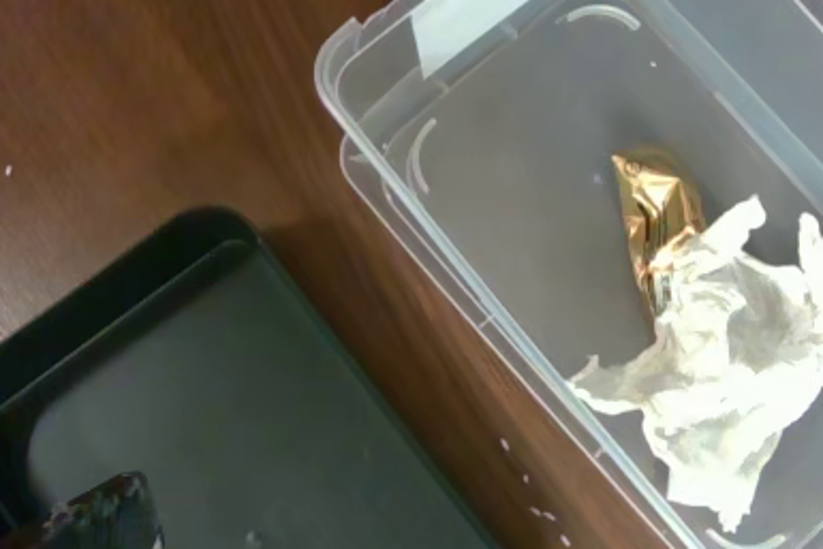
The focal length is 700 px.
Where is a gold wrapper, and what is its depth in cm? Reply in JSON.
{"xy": [659, 197], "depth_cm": 33.1}
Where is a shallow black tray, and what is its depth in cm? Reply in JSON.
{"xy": [180, 377], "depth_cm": 33.6}
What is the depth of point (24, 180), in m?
0.345
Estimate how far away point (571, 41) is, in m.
0.369
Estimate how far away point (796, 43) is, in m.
0.318
